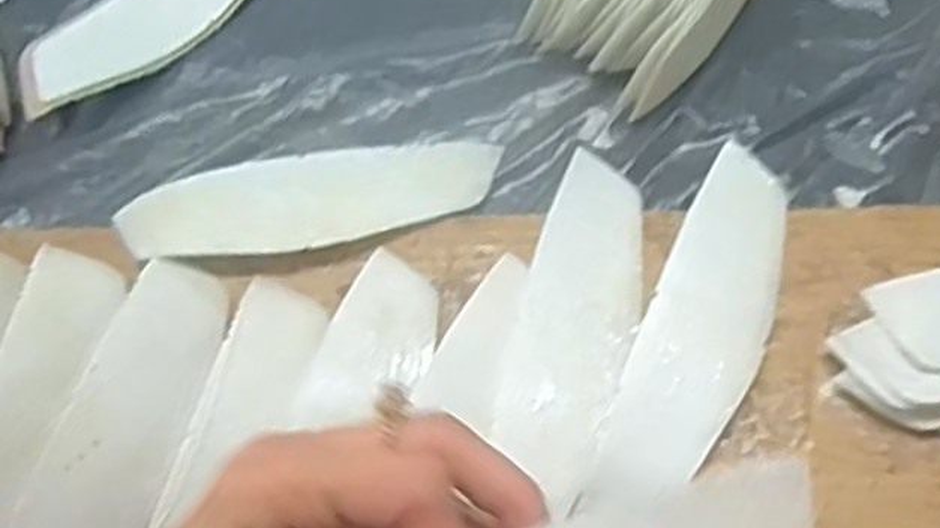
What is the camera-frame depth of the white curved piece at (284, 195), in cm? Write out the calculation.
Opposite edges: (116, 229), (494, 177)
True size across the line of sight ≈ 16.1 cm
Size in pixels = √((494 − 116)² + (229 − 177)²) = 382 px
Focal length ≈ 1000 px
Depth = focal length × true size / size in pixels = 1000 × 16.1 / 382 = 42.1 cm
